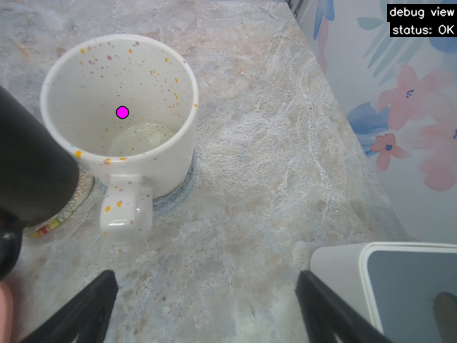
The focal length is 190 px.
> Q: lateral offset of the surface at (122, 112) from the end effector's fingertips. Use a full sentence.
The horizontal offset in the image from the tool tip to the surface at (122, 112) is 8.5 cm to the left.
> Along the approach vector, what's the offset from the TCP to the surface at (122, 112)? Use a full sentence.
Only counting the approach direction, the surface at (122, 112) is forward of the fingertip plane by 12.5 cm.
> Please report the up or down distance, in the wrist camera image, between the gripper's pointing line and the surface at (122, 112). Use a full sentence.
In the wrist camera image, the vertical offset of the surface at (122, 112) from the gripper's pointing line is 5.3 cm up.
